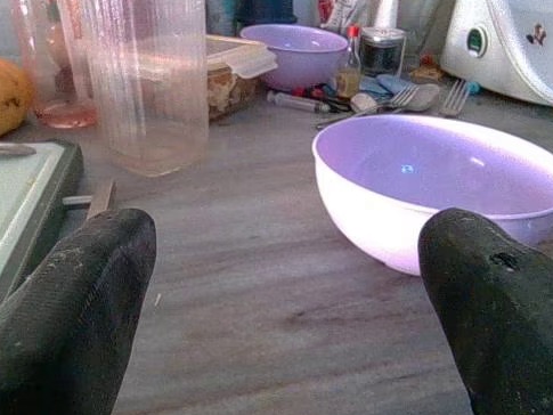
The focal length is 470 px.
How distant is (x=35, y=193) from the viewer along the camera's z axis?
0.29 meters

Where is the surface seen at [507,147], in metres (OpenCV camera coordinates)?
(0.143, -0.037, 0.290)

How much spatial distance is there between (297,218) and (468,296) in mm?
238

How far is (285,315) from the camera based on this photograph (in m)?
0.23

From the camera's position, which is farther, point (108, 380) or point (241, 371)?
point (241, 371)

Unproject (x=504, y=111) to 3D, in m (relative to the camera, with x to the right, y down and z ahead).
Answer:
(0.276, -0.117, 0.569)

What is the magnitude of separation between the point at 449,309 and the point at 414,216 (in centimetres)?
12.8

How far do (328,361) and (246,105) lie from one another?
14.77 inches

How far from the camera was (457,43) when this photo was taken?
657mm

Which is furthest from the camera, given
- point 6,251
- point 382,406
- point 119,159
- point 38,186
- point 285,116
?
point 285,116

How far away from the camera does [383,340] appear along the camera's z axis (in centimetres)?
22.2

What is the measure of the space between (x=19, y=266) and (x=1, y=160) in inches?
5.86

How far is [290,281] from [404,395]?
3.41 inches

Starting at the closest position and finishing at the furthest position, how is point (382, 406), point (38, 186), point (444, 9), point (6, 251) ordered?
1. point (382, 406)
2. point (6, 251)
3. point (38, 186)
4. point (444, 9)

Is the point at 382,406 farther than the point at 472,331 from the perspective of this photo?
Yes

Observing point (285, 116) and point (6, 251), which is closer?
point (6, 251)

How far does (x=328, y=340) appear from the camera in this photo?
220mm

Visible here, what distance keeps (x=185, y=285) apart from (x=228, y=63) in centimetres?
26.2

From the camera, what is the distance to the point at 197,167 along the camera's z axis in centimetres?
38.4

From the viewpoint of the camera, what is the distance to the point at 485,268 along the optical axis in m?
0.08

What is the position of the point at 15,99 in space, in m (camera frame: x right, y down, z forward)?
(-0.246, -0.102, 0.423)

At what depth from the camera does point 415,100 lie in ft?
1.84

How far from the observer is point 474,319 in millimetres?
78
